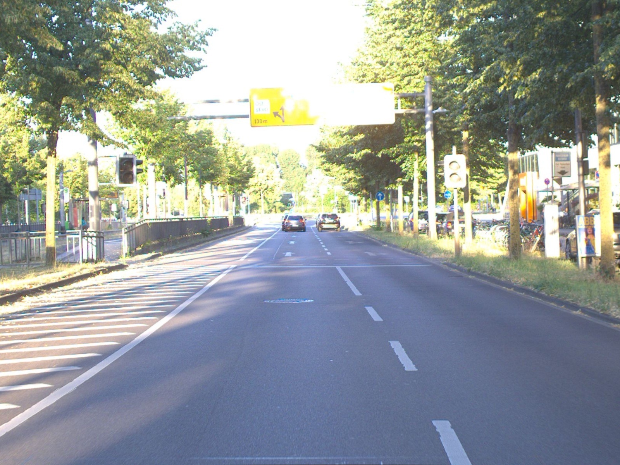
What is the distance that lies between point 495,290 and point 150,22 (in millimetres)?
12066

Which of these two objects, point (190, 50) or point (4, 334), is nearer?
point (4, 334)

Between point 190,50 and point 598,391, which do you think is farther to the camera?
point 190,50

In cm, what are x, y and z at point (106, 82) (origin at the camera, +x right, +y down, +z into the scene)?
(-500, -366, 3265)

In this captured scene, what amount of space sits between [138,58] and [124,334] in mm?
17636

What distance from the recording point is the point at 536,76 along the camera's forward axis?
26451 millimetres

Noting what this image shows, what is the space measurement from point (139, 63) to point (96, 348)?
20.3 meters

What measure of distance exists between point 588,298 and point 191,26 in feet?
55.9

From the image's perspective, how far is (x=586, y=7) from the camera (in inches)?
999

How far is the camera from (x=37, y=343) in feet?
50.5

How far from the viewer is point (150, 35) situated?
3251 cm

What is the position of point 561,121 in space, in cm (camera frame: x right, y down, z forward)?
(590, -258, 3102)

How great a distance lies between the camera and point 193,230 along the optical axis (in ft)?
209

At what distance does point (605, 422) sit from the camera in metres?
9.20

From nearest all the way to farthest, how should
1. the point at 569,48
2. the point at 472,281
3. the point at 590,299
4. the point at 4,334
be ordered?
the point at 4,334 → the point at 590,299 → the point at 569,48 → the point at 472,281

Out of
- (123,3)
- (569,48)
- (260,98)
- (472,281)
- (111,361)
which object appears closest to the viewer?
(111,361)

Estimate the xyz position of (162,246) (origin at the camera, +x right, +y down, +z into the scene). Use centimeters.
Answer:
(-539, 51, 4882)

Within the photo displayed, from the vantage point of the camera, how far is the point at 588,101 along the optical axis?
2640 cm

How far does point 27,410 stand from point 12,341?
18.6 feet

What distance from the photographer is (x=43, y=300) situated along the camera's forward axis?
2269cm

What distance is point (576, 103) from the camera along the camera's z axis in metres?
30.6

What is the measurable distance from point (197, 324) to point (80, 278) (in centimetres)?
1126

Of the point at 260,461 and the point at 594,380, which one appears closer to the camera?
the point at 260,461
